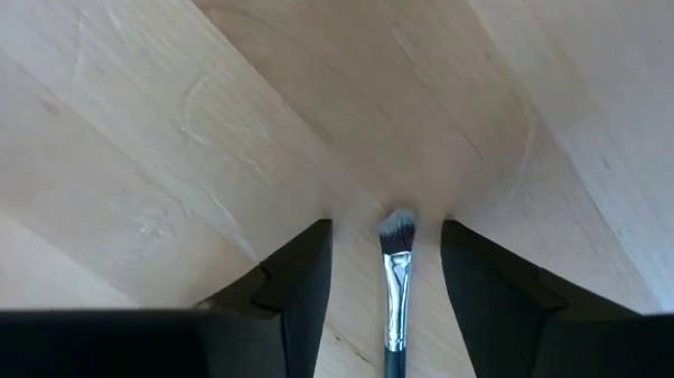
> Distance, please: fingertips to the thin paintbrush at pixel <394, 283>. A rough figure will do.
17 mm
